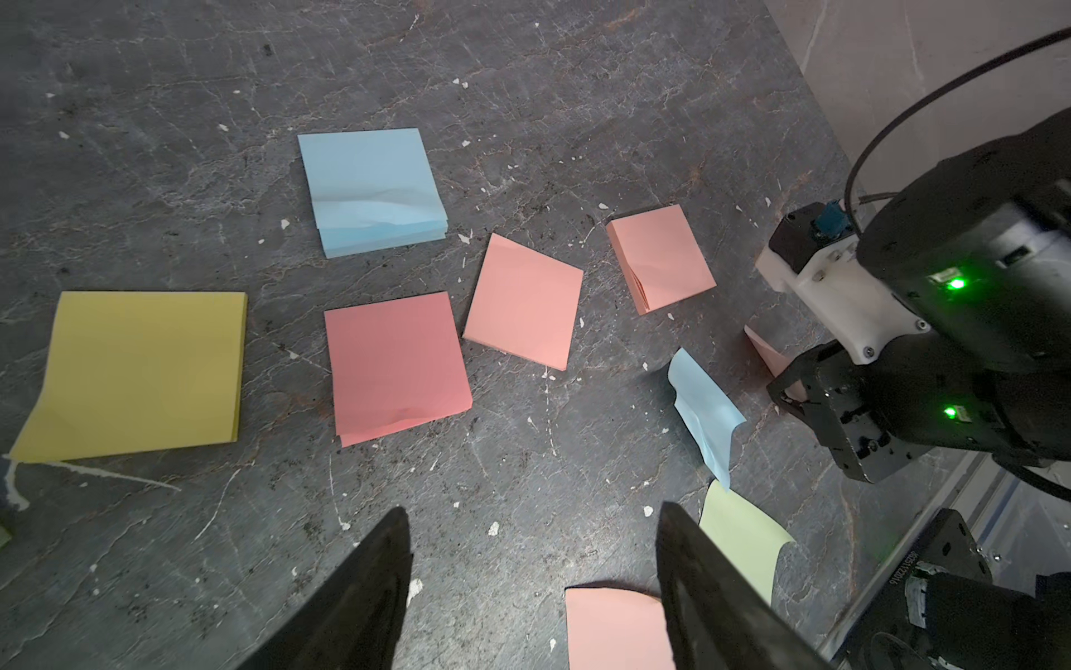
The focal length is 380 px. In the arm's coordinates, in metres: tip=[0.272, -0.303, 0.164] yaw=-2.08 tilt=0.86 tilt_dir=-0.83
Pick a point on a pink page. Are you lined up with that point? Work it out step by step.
Pink page: pixel (399, 378)
Spot straight below the gripper: (453, 490)
Gap right in the image: about -0.038 m
Gap up in the image: about 0.059 m
Image right, in the arm's axes = (cos(yaw), sin(yaw)) = (cos(-2.08), sin(-2.08)) = (-0.487, -0.873)
Image up, in the arm's axes = (-sin(yaw), cos(yaw)) = (0.873, -0.487)
Move = gap right * image right + gap up * image up = -0.038 * (-0.487, -0.873) + 0.059 * (0.873, -0.487) = (0.070, 0.004) m
New position = tip + move = (0.272, -0.303) + (0.070, 0.004) = (0.342, -0.299) m
Distance to move = sqrt(0.070^2 + 0.004^2) = 0.070 m
Lined up (within 0.02 m)? 0.070 >= 0.02, so no
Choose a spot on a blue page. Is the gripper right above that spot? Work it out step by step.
Blue page: pixel (366, 171)
Spot straight below the gripper: (453, 490)
Gap right in the image: about -0.070 m
Gap up in the image: about 0.181 m
Image right, in the arm's axes = (cos(yaw), sin(yaw)) = (cos(-2.08), sin(-2.08)) = (-0.487, -0.873)
Image up, in the arm's axes = (-sin(yaw), cos(yaw)) = (0.873, -0.487)
Move = gap right * image right + gap up * image up = -0.070 * (-0.487, -0.873) + 0.181 * (0.873, -0.487) = (0.192, -0.027) m
New position = tip + move = (0.272, -0.303) + (0.192, -0.027) = (0.464, -0.330) m
Distance to move = sqrt(0.192^2 + (-0.027)^2) = 0.194 m
Lined up (within 0.02 m)? 0.194 >= 0.02, so no
